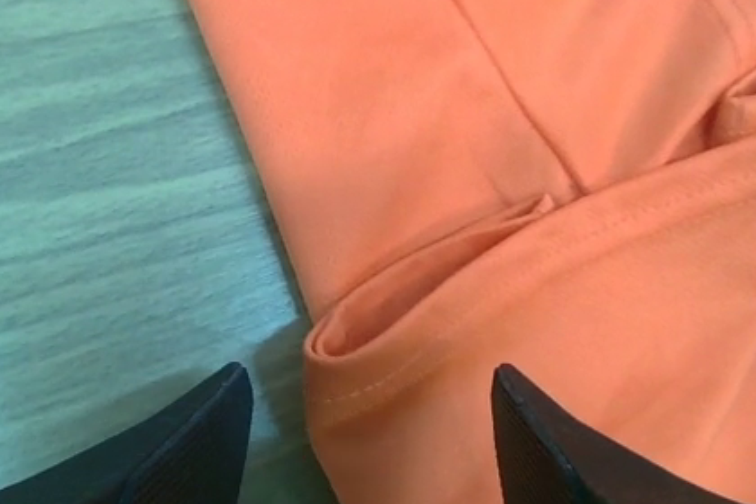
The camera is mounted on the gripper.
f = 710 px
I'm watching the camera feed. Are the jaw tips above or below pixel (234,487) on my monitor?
above
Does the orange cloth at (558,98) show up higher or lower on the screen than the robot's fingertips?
higher
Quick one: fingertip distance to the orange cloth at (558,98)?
9.6 cm
